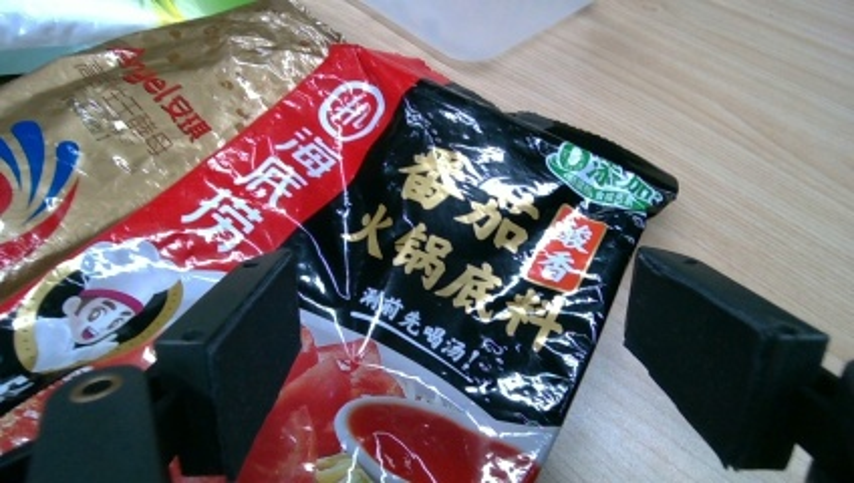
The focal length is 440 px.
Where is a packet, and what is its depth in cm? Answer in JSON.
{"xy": [458, 224], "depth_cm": 13.8}
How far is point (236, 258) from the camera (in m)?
0.129
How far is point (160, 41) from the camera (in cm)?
17.8
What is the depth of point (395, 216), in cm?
14.1
